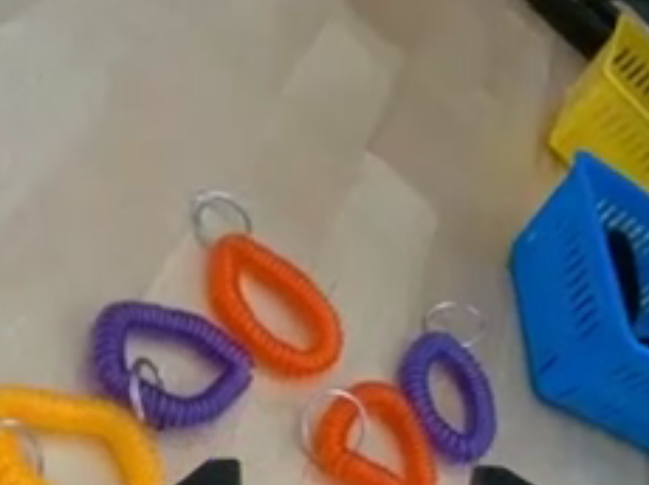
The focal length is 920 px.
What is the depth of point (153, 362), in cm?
30.5
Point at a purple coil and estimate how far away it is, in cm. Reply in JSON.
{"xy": [131, 317], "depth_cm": 29.7}
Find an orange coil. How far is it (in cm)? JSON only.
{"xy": [244, 258], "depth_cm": 34.8}
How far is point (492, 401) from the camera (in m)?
0.389
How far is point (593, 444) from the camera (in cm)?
43.9
